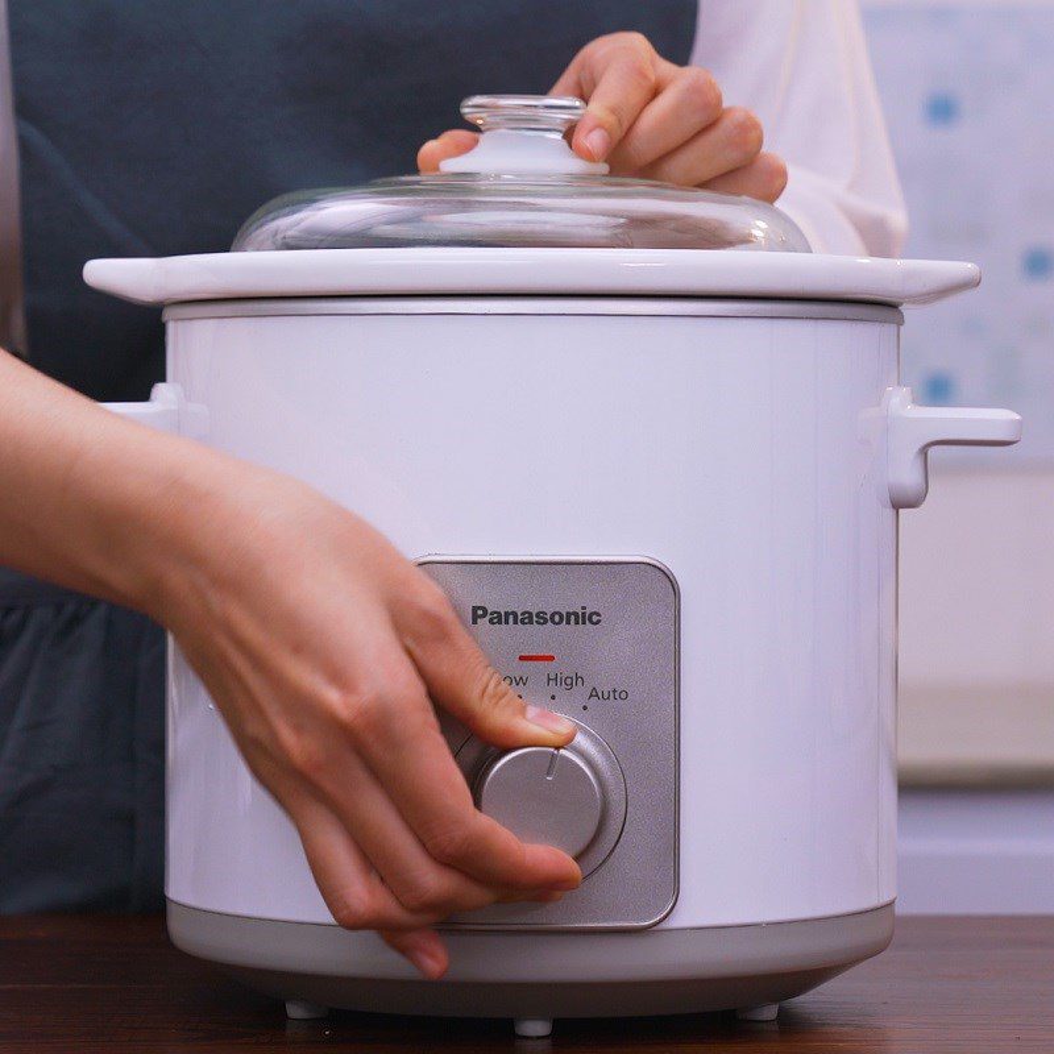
What's the straight distance from the slow cooker at <580, 557> over to the glass lid at <521, 198> (cm)?

14.1 cm.

What's the depth to the slow cooker at <580, 557> (cm)?

79.1 cm.

Which one is farther, camera-wise: the spot at <490, 11> or the white slow cooker body at <594, 482>?

The spot at <490, 11>.

Which one is less deep in the scene, the spot at <880, 547> or the spot at <79, 299>?

The spot at <880, 547>.

